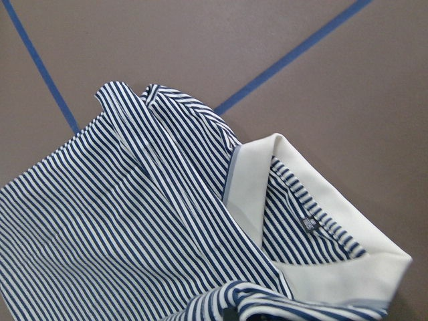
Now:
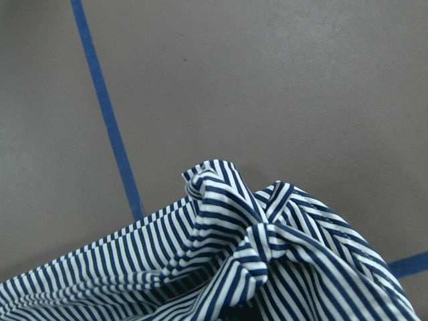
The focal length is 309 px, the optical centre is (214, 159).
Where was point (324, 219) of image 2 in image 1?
[178, 98]
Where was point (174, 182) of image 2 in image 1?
[94, 107]
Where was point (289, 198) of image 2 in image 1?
[157, 91]
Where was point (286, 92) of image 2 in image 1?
[149, 37]
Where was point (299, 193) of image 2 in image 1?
[163, 88]
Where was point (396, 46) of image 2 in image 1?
out of view
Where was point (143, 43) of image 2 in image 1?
[61, 32]
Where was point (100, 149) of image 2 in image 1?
[46, 103]
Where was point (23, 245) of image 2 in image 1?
[6, 178]
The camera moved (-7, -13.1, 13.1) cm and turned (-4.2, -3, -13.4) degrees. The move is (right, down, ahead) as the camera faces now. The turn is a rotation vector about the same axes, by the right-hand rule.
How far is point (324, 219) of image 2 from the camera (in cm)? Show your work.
Same point in image 1: (178, 98)
Lens distortion: small
Corrected for the turn = (178, 98) rotated by (4.2, 3, 13.4) degrees = (212, 70)
Parallax in y = 70 - 219 = -149 px
Pixels from centre = 70 - 159 = -89 px
Depth = (focal length * move down - pixels from centre * move ahead) / parallax = (309 * (-13.1) - (-89) * 13.1) / (-149) = (-4047.9 - (-1165.9)) / (-149) = -2882 / (-149) = 19.3 cm
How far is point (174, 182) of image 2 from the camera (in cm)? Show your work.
Same point in image 1: (94, 107)
Lens distortion: small
Corrected for the turn = (94, 107) rotated by (4.2, 3, 13.4) degrees = (128, 60)
Parallax in y = 60 - 182 = -122 px
Pixels from centre = 60 - 159 = -99 px
Depth = (focal length * move down - pixels from centre * move ahead) / parallax = (309 * (-13.1) - (-99) * 13.1) / (-122) = (-4047.9 - (-1296.9)) / (-122) = -2751 / (-122) = 22.5 cm
